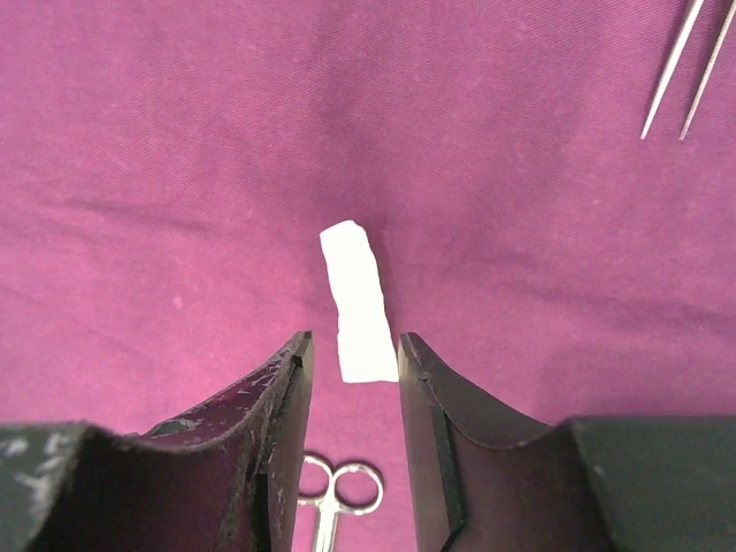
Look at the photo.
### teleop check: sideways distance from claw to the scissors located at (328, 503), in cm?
Left 1.5 cm

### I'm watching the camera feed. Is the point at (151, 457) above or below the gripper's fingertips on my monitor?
Below

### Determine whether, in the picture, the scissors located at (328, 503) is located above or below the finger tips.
Below

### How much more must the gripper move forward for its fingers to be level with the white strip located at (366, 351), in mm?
15 mm

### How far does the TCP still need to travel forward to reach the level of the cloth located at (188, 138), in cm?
6.1 cm

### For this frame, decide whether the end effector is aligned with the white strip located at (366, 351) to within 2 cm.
No

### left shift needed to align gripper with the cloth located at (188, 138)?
Yes

